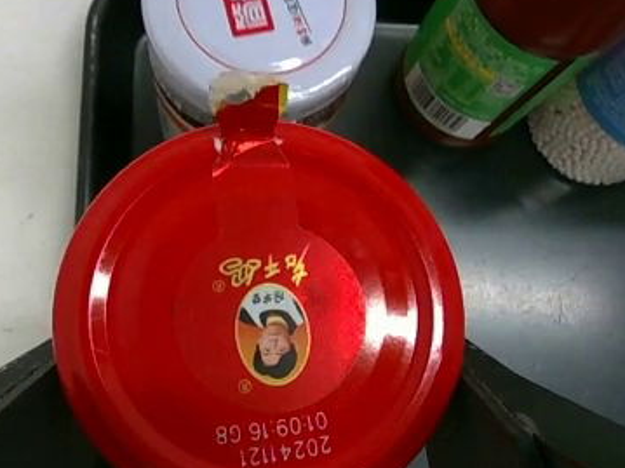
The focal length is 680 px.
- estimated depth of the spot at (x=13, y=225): 248 mm.
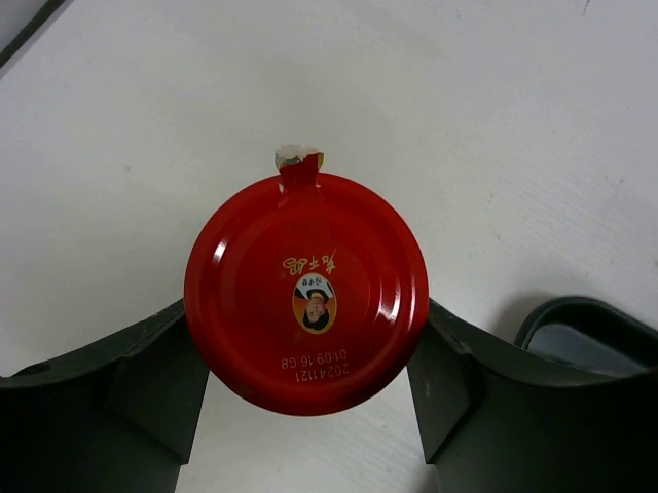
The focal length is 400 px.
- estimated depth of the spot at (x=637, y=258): 261 mm.
